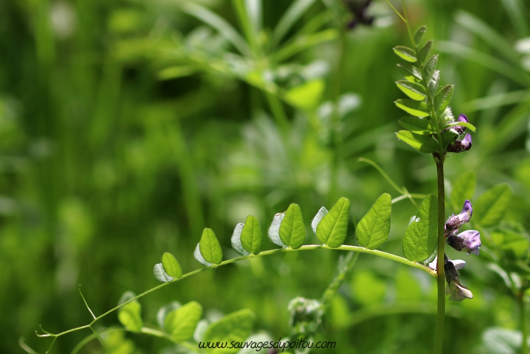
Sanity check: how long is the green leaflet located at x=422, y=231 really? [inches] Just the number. 0.9
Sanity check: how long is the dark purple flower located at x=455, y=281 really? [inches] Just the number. 0.6
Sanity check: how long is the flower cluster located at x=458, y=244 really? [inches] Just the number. 1.3
